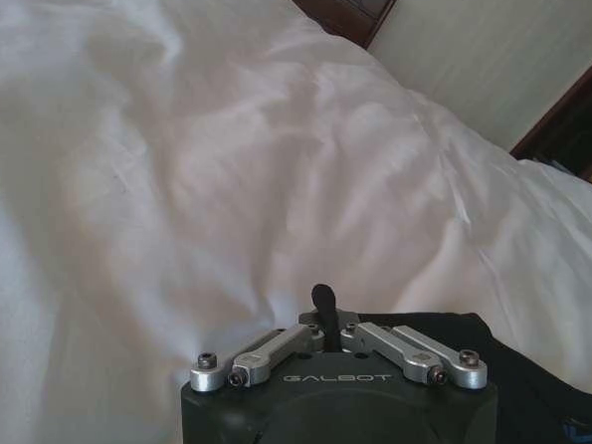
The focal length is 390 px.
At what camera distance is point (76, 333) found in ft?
0.448

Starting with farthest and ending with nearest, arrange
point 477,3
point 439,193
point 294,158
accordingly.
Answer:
1. point 477,3
2. point 439,193
3. point 294,158

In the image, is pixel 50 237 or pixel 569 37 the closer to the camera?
pixel 50 237

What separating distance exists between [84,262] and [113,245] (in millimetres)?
18

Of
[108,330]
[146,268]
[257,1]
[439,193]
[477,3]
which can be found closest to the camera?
[108,330]

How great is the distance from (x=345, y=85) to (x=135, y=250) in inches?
23.08

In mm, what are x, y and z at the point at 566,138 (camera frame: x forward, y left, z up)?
(3012, -2117, 651)

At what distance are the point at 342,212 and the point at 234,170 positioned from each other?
3.97 inches

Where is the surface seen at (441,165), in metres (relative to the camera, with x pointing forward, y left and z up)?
(0.587, -0.219, 0.085)

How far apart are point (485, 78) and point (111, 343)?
345.5 cm

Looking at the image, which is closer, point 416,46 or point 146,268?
point 146,268

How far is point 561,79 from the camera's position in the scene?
116.79 inches

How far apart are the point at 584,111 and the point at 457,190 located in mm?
3170

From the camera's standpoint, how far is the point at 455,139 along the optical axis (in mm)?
848

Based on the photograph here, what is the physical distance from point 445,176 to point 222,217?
417 millimetres

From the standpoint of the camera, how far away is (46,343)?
12.6cm

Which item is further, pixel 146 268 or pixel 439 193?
pixel 439 193

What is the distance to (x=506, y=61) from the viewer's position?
9.637 feet

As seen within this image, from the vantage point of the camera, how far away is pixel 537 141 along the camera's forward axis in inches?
122.59

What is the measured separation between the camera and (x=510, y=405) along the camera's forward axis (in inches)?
9.38

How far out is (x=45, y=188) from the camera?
0.564 ft

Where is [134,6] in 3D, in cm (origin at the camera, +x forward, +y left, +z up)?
(40.3, 16.3, 21.9)

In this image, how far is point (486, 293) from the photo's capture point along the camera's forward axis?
13.38 inches
